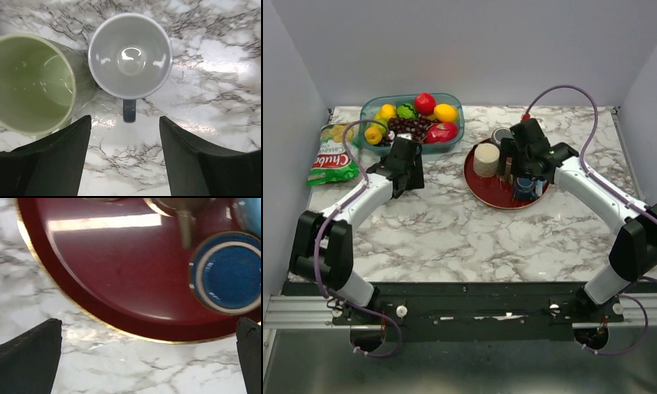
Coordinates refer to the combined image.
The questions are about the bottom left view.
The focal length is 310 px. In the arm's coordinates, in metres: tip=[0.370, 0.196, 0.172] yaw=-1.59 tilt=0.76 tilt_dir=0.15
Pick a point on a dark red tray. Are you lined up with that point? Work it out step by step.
Dark red tray: pixel (104, 285)
Spot straight below the gripper: (178, 286)
Gap right in the image ~ -0.075 m
Gap up in the image ~ 0.002 m
Image right, in the arm's axes = (cos(yaw), sin(yaw)) = (cos(-1.59), sin(-1.59)) = (-0.019, -1.000)
Image up, in the arm's axes = (-sin(yaw), cos(yaw)) = (1.000, -0.019)
Move = gap right * image right + gap up * image up = -0.075 * (-0.019, -1.000) + 0.002 * (1.000, -0.019) = (0.003, 0.075) m
Goal = tip + move = (0.370, 0.196) + (0.003, 0.075) = (0.373, 0.271) m
Distance to move = sqrt(0.003**2 + 0.075**2) = 0.075 m
Lined up (within 0.02 m)? 0.075 >= 0.02, so no
